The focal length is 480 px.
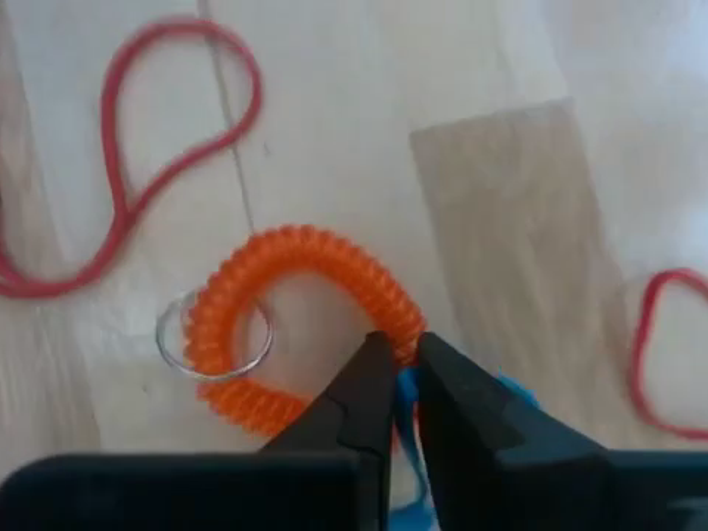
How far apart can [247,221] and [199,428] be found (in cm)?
4.8

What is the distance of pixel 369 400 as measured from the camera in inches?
2.82

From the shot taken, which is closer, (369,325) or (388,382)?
(388,382)

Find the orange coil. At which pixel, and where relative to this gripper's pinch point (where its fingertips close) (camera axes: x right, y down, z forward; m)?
(294, 319), offset (-0.026, -0.008, 0.002)

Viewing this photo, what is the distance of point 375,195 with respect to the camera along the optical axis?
118mm

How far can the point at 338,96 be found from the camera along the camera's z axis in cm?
11.9

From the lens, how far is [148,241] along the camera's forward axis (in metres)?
0.111

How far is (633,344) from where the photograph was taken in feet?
0.396

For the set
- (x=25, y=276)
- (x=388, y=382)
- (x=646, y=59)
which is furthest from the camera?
(x=646, y=59)

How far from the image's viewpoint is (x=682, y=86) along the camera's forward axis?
0.427 ft

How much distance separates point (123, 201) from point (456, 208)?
0.259ft

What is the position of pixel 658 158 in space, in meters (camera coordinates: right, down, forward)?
(0.082, -0.029, 0.127)

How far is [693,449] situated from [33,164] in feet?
0.578

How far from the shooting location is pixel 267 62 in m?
0.118

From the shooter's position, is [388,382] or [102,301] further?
[102,301]

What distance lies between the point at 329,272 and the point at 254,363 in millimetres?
27

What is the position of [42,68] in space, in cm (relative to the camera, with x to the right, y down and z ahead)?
(-7.3, -4.6, 11.2)

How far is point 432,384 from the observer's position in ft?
0.272
